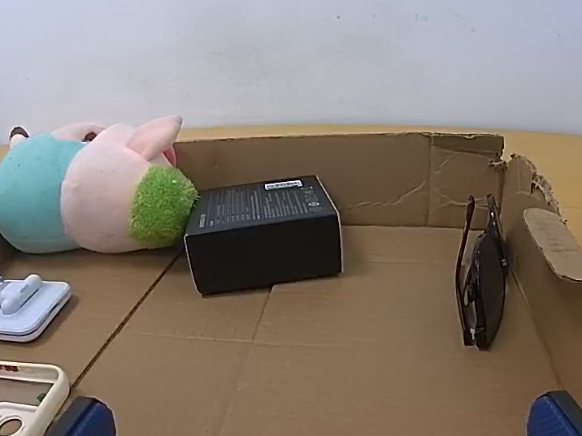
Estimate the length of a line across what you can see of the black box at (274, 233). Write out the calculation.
Actual size ≈ 10.0 cm
Edge pixels: (185, 245), (340, 225)
Size in the image = √((340 − 185)² + (245 − 225)²) = 156 px
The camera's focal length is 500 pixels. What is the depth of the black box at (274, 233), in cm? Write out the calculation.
Depth = focal length × actual size ÷ size in the image = 500 × 10.0 ÷ 156 = 32.1 cm
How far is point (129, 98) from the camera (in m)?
0.868
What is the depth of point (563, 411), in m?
0.091
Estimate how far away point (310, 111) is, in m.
0.851
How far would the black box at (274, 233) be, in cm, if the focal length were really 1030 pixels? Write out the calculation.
Depth = focal length × actual size ÷ size in the image = 1030 × 10.0 ÷ 156 = 66.0 cm
